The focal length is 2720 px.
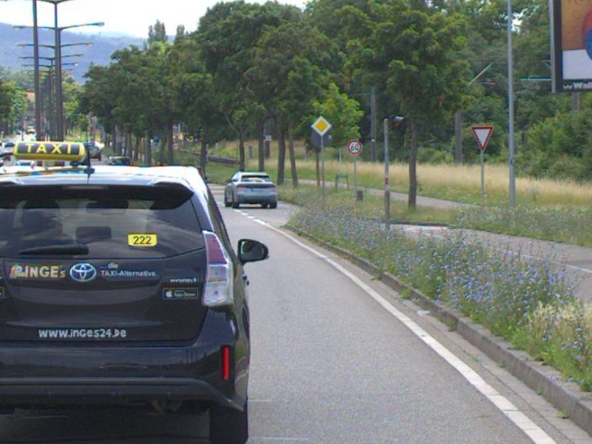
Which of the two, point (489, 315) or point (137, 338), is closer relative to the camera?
point (137, 338)

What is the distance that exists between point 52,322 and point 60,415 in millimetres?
503

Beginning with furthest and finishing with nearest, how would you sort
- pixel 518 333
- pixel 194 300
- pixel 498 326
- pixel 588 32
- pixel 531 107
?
1. pixel 531 107
2. pixel 588 32
3. pixel 498 326
4. pixel 518 333
5. pixel 194 300

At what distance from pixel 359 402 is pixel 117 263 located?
5.27 metres

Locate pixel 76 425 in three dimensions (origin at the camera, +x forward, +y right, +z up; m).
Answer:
(14.67, -1.18, -1.09)

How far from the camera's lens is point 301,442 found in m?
15.8

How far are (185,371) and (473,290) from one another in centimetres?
1456

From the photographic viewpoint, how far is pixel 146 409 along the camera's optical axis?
13524 mm

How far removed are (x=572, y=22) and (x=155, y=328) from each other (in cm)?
2980

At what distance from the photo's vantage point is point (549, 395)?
62.8 feet

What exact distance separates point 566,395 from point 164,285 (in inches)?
230

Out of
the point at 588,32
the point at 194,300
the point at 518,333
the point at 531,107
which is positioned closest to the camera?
the point at 194,300

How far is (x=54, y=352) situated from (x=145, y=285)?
1.87ft

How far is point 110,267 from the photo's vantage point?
1355 centimetres

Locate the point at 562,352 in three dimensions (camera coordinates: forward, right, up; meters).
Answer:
(20.76, 2.03, -0.98)

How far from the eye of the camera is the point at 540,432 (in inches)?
653

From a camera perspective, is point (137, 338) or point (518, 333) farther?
point (518, 333)

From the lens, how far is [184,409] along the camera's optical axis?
13.6 metres

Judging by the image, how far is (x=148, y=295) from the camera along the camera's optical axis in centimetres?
1359

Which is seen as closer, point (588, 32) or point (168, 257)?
point (168, 257)

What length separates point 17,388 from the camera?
13586 mm

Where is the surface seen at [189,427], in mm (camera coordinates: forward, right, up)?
(13873, -544, -1044)

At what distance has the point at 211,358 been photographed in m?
13.6
